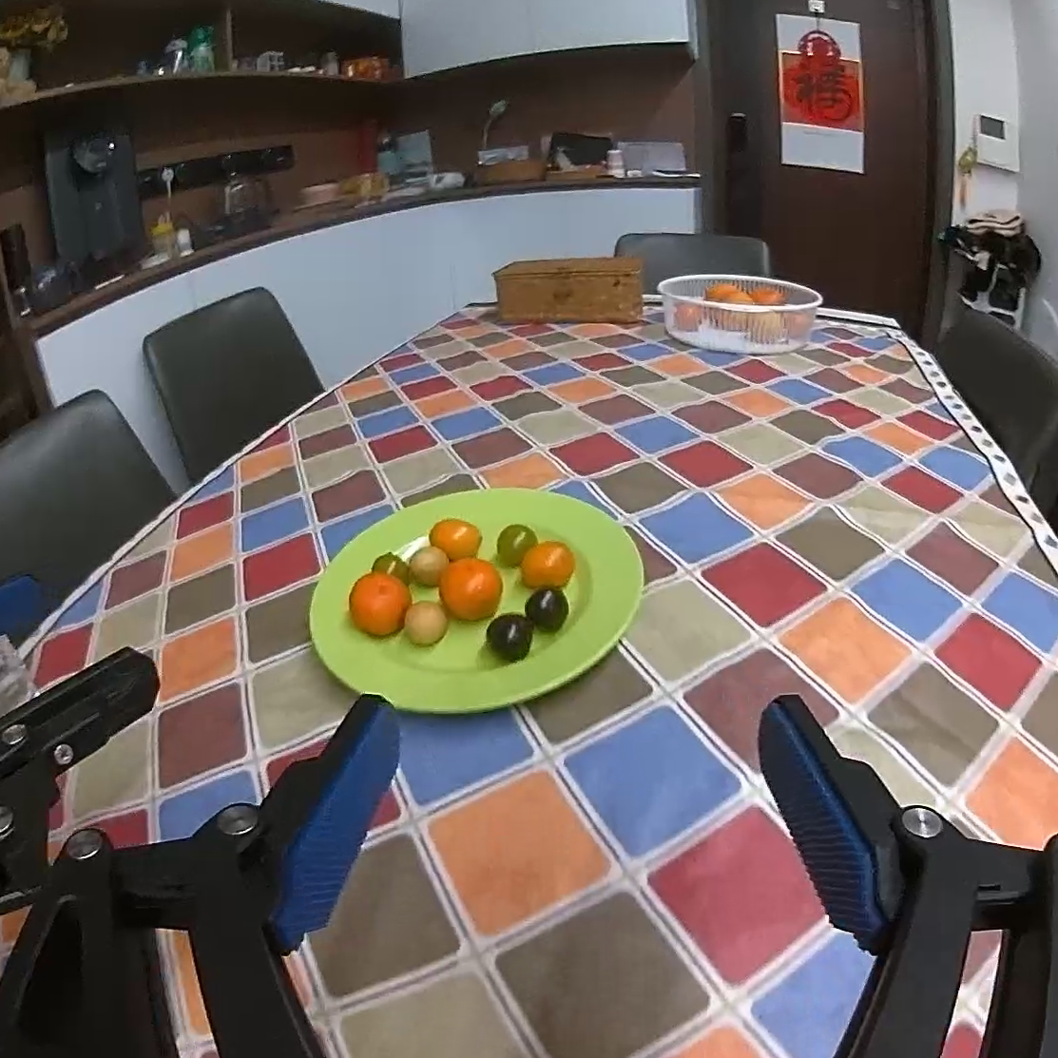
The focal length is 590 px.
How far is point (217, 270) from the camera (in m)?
0.98
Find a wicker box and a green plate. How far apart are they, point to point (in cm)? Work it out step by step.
Wicker box: at (551, 290), depth ≈ 92.5 cm
Green plate: at (456, 676), depth ≈ 31.1 cm
Difference across the image ≈ 49.5 cm
Depth difference = 92.5 - 31.1 = 61.4 cm
Distance = sqrt(difference across the image^2 + depth difference^2) = sqrt(49.5^2 + 61.4^2) = 78.9 cm
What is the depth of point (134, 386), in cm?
83.7
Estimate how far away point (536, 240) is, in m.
1.83
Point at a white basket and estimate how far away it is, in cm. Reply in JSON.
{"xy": [710, 324], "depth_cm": 77.1}
